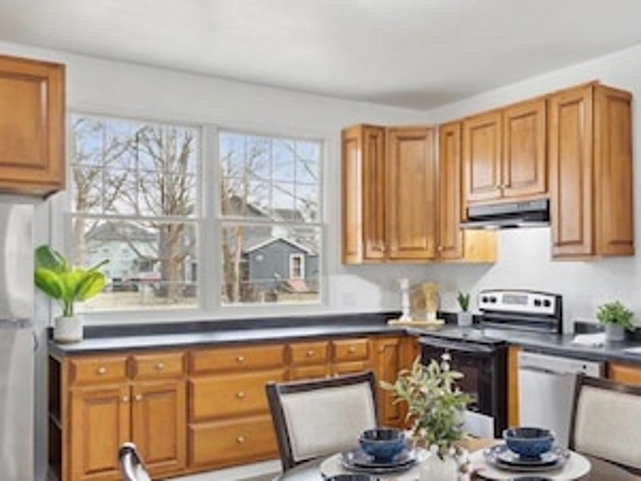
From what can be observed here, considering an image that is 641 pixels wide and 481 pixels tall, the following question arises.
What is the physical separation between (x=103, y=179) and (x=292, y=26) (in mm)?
1724

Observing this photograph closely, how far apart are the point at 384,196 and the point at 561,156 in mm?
1560

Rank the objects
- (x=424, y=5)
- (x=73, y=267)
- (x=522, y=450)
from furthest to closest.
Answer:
(x=73, y=267) > (x=424, y=5) > (x=522, y=450)

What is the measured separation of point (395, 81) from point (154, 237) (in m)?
2.01

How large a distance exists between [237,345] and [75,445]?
1027 mm

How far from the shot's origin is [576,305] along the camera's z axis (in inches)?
168

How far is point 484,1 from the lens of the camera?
11.0 feet

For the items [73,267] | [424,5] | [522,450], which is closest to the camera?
[522,450]

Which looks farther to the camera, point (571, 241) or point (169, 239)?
point (169, 239)

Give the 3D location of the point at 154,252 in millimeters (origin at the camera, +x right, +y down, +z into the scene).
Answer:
(-1100, 87, 4849)

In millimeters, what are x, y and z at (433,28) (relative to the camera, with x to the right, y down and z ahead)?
(642, -1180, 3767)

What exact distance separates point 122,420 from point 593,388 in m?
2.75

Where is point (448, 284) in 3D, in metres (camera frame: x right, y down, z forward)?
(1.08, 0.37, 5.53)

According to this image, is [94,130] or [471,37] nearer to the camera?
[471,37]

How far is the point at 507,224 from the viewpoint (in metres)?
4.43

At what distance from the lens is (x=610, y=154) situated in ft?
12.5

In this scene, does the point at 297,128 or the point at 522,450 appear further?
the point at 297,128

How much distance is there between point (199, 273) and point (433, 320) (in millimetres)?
1796

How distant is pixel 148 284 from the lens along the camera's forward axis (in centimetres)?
481

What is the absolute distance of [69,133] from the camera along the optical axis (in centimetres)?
460

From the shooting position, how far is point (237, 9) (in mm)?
3622

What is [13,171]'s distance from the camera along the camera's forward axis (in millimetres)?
3817

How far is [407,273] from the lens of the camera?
224 inches
